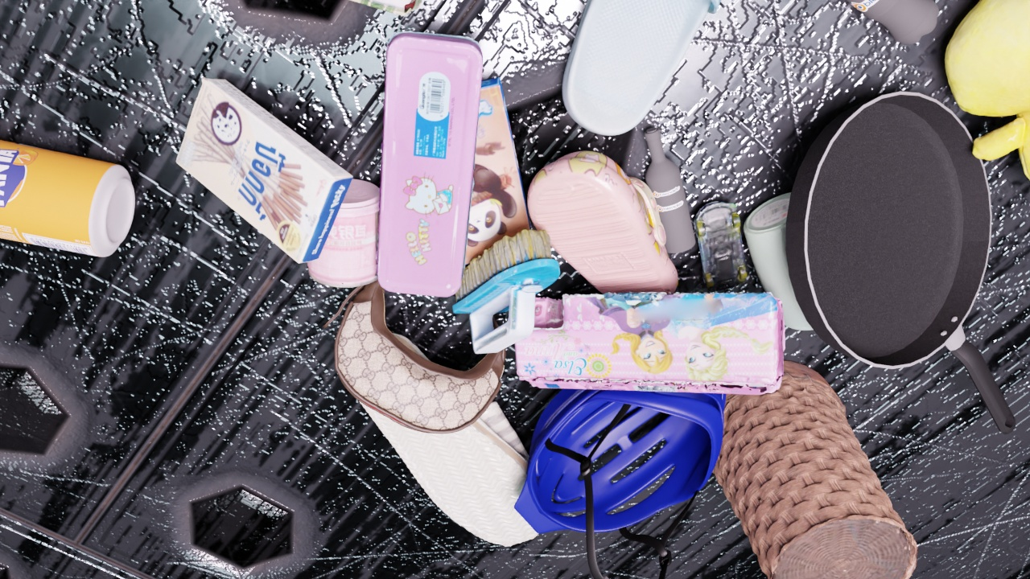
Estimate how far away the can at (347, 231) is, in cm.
63.9
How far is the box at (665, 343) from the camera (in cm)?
63.6
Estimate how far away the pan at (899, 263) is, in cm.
63.9
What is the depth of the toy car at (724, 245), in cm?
67.6
